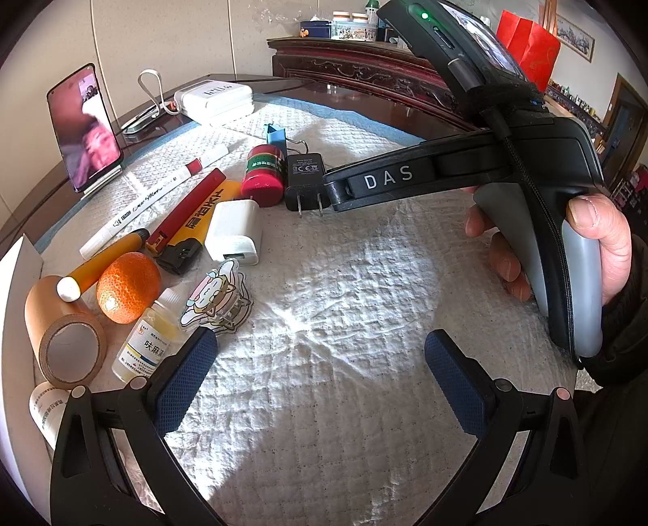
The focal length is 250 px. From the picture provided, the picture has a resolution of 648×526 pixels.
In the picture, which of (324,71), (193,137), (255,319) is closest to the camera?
(255,319)

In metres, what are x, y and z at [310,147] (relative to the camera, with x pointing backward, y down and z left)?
(-0.211, -0.107, 0.009)

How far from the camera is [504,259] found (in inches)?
4.33

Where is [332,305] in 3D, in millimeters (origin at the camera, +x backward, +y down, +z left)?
(-122, 20, -6)

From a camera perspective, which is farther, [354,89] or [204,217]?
[354,89]

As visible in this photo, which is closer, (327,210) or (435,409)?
(435,409)

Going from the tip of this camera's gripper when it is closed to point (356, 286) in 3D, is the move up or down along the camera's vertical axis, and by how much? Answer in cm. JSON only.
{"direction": "up", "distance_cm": 2.3}

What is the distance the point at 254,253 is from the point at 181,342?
6.0 centimetres

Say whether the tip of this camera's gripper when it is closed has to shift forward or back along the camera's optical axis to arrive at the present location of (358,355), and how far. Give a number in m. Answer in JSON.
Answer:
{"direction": "back", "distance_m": 0.023}

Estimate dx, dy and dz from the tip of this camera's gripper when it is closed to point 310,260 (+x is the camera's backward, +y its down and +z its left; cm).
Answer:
(-0.7, -3.7, 0.6)

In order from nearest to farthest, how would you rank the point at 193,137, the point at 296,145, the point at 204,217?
the point at 204,217
the point at 296,145
the point at 193,137

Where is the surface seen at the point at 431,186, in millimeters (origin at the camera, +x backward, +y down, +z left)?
(-88, -31, -43)

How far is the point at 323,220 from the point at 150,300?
4.38 inches

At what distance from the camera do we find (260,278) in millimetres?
131

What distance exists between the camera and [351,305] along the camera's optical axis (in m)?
0.123

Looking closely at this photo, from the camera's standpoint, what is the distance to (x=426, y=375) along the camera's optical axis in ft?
0.331

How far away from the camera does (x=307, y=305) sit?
0.122 m

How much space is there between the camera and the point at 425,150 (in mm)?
83

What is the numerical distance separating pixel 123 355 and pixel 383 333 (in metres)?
0.126

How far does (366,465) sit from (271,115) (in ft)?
1.086

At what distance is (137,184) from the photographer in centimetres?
18.8

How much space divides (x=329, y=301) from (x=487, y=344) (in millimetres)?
90

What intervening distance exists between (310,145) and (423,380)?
20.7 cm

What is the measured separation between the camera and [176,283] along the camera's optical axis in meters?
0.125

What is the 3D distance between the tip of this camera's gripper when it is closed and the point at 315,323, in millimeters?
15

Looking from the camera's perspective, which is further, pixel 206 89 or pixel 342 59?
pixel 342 59

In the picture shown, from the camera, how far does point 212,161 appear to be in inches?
7.76
